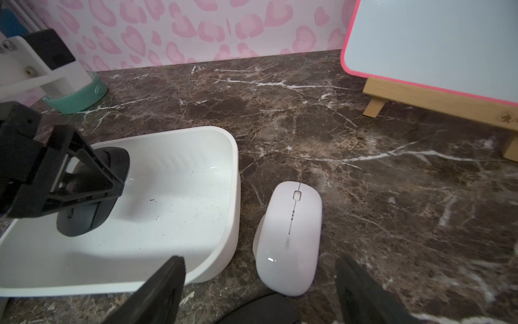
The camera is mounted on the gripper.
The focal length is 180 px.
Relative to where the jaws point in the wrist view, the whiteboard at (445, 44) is 10.8cm up.
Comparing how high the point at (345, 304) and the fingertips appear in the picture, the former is lower.
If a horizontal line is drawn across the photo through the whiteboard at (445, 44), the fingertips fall below it.
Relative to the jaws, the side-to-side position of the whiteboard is 21.1cm right.
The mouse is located 8.3cm from the end effector's fingertips.
